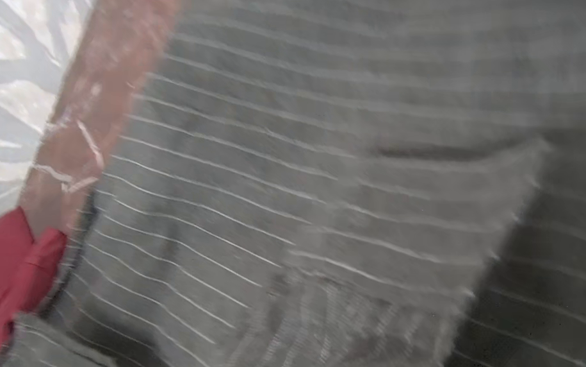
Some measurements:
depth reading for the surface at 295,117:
22 centimetres
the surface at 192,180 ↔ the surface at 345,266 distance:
10 centimetres
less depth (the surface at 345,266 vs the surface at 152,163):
The surface at 345,266
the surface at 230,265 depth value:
22 centimetres
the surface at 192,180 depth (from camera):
24 centimetres
